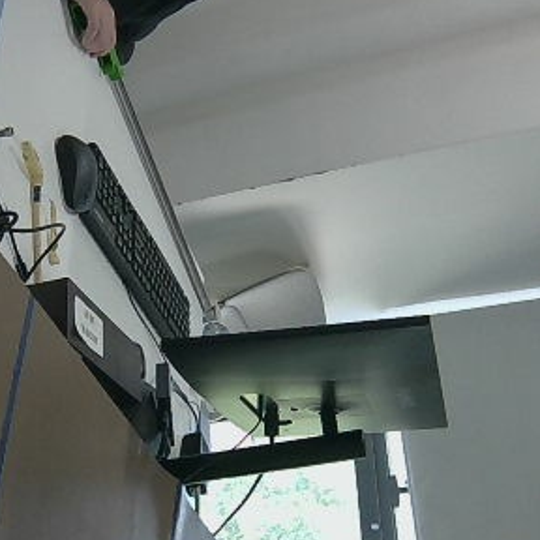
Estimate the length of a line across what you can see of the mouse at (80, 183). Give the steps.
True size ≈ 10.4 cm
Edges: (72, 136), (86, 211)
Size in pixels = √((86 - 72)² + (211 - 136)²) = 76 px
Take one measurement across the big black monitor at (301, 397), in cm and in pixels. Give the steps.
True size ≈ 31.2 cm
Edges: (214, 407), (439, 382)
Size in pixels = √((439 - 214)² + (407 - 382)²) = 226 px
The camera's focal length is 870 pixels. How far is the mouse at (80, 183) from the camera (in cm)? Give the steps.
Distance from the camera = focal length × true size / size in pixels = 870 × 10.4 / 76 = 119.1 cm
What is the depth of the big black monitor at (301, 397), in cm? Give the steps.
Distance from the camera = focal length × true size / size in pixels = 870 × 31.2 / 226 = 120.1 cm
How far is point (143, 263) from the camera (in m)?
1.41
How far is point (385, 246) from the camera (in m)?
2.59
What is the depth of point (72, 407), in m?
0.86
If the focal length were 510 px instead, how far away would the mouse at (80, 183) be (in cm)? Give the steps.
Distance from the camera = focal length × true size / size in pixels = 510 × 10.4 / 76 = 69.8 cm
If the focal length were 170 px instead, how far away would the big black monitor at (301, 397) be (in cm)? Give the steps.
Distance from the camera = focal length × true size / size in pixels = 170 × 31.2 / 226 = 23.5 cm
